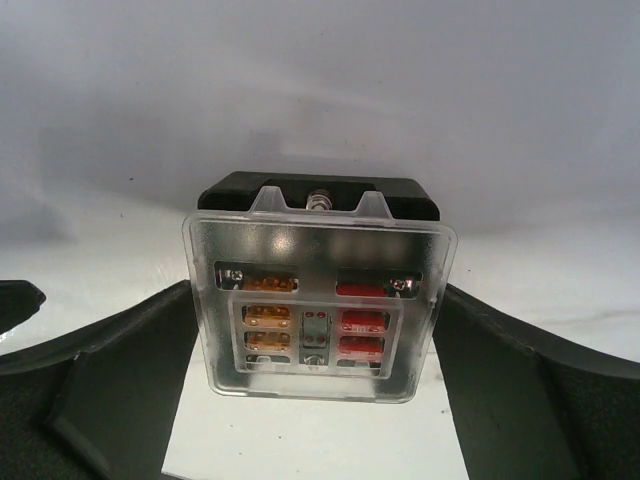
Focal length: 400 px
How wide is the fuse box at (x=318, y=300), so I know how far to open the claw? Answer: About 0.083 meters.
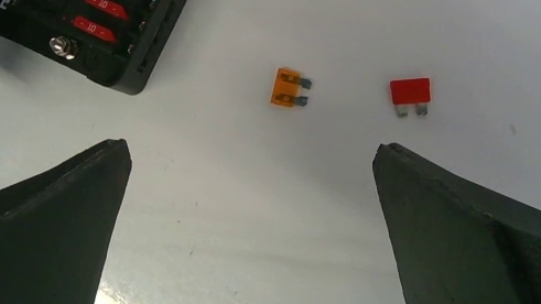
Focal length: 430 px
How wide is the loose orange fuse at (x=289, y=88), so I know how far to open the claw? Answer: About 0.016 meters.
